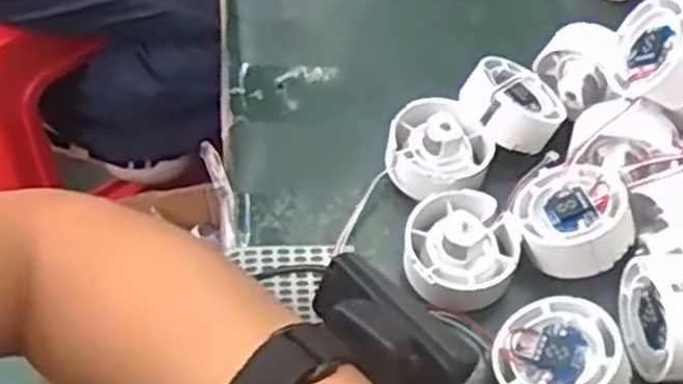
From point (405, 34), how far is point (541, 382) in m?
0.24

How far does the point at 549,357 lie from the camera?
34.1 cm

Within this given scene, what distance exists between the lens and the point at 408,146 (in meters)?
0.42

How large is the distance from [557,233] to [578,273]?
0.069 feet

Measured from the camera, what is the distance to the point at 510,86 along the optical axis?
16.65 inches

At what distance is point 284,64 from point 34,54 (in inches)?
22.66

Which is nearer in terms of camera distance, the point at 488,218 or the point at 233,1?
the point at 488,218

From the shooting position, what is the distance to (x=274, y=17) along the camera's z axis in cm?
49.5

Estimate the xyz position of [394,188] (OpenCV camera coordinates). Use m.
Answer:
(0.028, -0.002, 0.427)

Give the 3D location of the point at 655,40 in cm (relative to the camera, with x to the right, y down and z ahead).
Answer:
(15.7, -7.6, 38.8)

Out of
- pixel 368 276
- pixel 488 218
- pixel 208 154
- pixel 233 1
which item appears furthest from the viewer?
pixel 233 1

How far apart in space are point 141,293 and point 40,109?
2.631ft

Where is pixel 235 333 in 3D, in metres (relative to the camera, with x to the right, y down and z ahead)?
(-0.038, 0.051, 0.300)

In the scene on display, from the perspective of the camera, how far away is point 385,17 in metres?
0.51

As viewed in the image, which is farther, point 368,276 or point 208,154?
point 208,154

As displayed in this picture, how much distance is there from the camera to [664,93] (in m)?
0.37

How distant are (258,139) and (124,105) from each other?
0.63m

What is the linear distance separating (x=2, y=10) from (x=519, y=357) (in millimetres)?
743

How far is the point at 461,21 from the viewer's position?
19.80 inches

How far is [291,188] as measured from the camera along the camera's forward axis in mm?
427

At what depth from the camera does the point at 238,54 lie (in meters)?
0.47

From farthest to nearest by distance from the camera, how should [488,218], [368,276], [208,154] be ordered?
[208,154], [488,218], [368,276]
